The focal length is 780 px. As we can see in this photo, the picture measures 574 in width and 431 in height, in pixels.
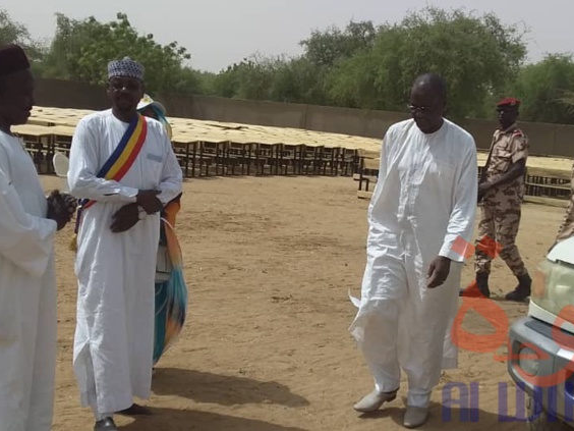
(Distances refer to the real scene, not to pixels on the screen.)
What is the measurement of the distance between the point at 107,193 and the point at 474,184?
1952 mm

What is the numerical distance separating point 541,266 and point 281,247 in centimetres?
680

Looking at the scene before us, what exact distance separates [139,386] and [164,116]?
177 centimetres

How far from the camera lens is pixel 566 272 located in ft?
11.5

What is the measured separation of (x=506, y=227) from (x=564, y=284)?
4.03m

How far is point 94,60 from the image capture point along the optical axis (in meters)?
48.8

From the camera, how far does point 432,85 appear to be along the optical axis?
4254 mm

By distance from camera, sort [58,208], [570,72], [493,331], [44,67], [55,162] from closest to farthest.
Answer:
[58,208] < [493,331] < [55,162] < [570,72] < [44,67]

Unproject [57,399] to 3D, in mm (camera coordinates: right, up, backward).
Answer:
(-1352, -1086, -4639)

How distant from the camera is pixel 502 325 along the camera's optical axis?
6988 millimetres

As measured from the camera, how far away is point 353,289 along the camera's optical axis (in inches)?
319

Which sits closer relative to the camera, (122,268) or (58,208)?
(58,208)

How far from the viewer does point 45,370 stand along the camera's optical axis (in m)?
3.33

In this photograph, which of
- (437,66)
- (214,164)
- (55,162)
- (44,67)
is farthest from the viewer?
(44,67)

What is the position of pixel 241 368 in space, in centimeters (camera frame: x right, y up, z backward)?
(-31, -104, -534)

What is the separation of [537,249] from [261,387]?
7.99 m

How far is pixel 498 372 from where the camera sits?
5.49m

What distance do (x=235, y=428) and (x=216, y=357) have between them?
1277 millimetres

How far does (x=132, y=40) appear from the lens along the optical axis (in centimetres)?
4868

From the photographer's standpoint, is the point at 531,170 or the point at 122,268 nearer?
the point at 122,268

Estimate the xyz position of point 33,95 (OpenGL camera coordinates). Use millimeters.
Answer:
(-1051, 497, -3259)

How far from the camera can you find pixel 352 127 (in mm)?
39564

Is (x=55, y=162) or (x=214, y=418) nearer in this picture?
(x=214, y=418)
